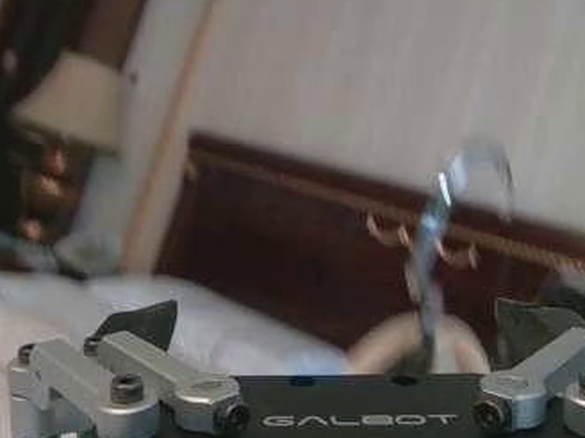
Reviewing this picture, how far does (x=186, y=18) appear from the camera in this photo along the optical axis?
8.905ft

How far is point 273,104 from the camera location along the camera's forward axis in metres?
2.40

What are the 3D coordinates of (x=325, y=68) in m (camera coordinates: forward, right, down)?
(2.307, 0.110, -0.501)

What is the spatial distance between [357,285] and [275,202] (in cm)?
40.1

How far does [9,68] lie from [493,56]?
252.1 centimetres

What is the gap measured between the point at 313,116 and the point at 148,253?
79.7 centimetres

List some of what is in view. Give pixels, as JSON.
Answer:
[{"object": "hook", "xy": [430, 227]}]

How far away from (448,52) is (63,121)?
1.35m

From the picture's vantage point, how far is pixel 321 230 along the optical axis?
2165 mm

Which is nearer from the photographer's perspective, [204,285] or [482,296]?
[482,296]

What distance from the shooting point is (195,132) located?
2508 millimetres

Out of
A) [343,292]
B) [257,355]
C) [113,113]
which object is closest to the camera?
[257,355]

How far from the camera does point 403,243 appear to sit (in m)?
2.02

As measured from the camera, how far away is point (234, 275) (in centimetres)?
232.4

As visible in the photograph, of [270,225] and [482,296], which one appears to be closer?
[482,296]

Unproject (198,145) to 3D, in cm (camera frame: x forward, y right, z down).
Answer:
(249.0, -33.0, -26.3)

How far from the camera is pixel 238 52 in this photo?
8.303 feet

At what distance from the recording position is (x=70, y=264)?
2.38 metres
